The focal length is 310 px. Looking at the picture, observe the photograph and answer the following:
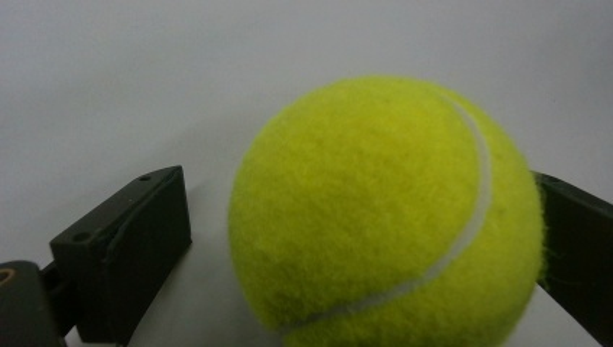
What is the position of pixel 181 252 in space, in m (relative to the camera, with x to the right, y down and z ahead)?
(-0.037, 0.023, 0.093)

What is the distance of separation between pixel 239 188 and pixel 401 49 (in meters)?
0.122

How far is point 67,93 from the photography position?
0.106 metres

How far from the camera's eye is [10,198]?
0.298 ft

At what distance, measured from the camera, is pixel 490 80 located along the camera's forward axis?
0.155m

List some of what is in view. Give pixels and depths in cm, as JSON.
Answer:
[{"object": "tennis ball", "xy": [388, 217], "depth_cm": 4.5}]

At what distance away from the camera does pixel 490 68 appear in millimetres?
159

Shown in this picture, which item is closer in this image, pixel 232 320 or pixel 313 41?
pixel 232 320

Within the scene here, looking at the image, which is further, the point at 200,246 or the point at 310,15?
the point at 310,15

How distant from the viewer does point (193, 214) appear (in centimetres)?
10.0

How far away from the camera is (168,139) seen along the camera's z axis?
10.8 centimetres

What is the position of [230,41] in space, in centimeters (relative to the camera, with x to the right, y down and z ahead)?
(-3.1, -5.5, 12.9)

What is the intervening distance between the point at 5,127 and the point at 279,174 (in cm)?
10.1

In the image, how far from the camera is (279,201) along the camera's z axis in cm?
5.2

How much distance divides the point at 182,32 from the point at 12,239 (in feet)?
0.296

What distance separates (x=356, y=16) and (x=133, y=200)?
5.18 inches

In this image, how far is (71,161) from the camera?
0.322ft

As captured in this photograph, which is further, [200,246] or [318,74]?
[318,74]
